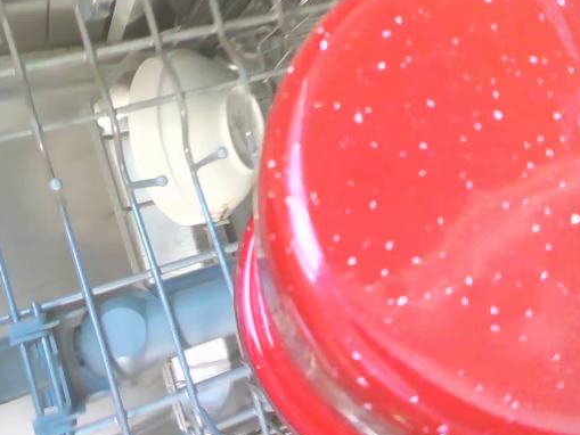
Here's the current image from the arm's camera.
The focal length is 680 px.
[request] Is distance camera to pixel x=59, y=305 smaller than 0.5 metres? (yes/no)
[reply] Yes
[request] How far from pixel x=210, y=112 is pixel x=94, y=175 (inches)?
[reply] 5.8 inches
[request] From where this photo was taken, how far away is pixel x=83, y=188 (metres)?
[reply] 0.625 metres
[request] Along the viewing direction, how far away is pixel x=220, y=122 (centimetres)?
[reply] 55.1 centimetres
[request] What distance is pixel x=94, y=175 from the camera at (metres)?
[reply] 0.628 metres
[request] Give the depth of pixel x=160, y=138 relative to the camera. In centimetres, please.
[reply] 53.2 centimetres
